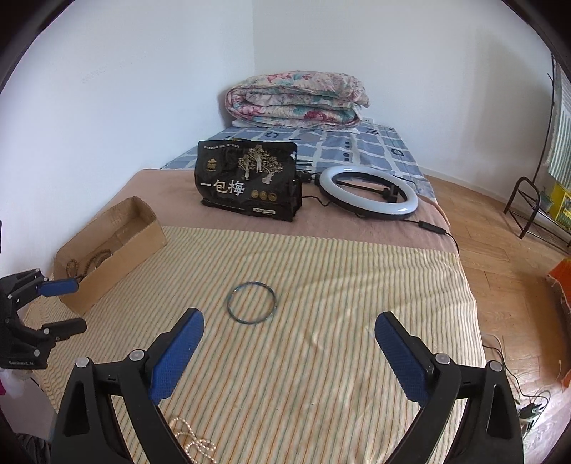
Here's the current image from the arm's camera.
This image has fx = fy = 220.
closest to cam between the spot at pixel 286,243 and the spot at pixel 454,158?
the spot at pixel 286,243
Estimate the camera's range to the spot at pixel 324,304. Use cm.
about 29.4 centimetres
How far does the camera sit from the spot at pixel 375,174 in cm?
about 56.7 centimetres
